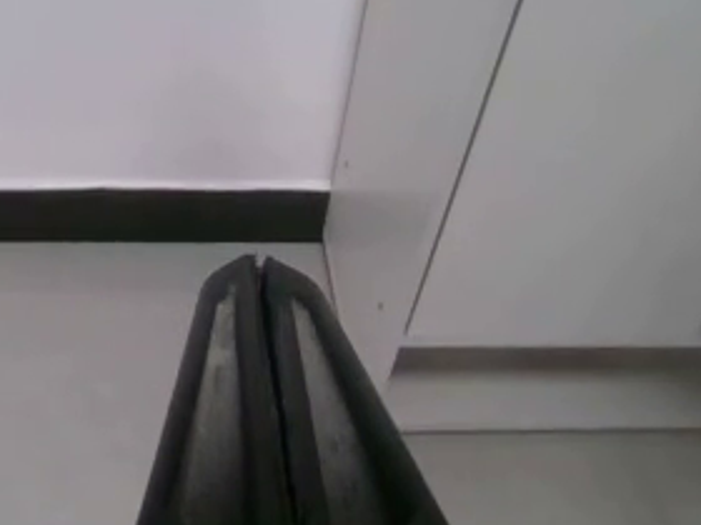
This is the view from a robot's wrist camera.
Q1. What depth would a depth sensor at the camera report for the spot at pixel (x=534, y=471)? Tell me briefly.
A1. That's 34in.

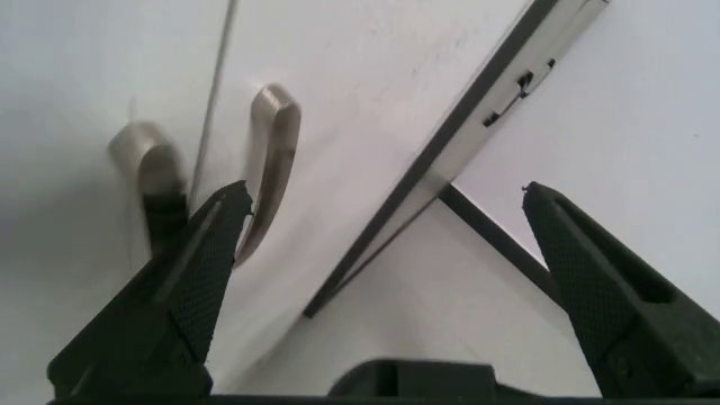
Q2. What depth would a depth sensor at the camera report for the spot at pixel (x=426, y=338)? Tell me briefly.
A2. That's 40in.

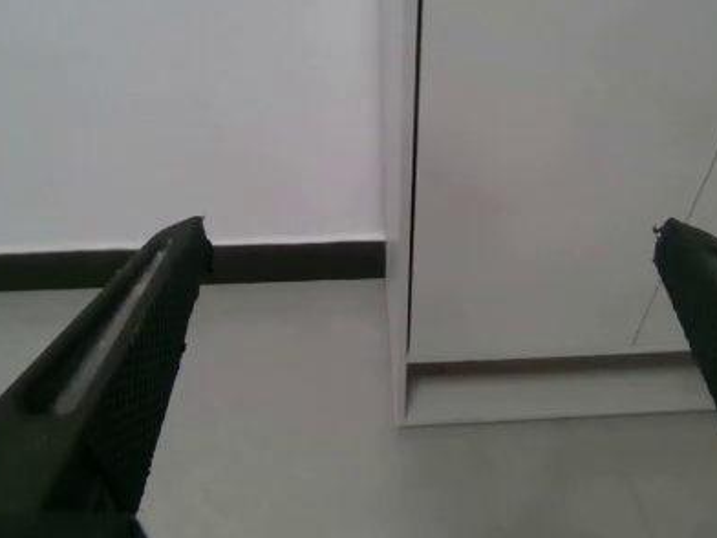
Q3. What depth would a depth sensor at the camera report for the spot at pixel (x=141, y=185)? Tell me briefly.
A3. That's 34in.

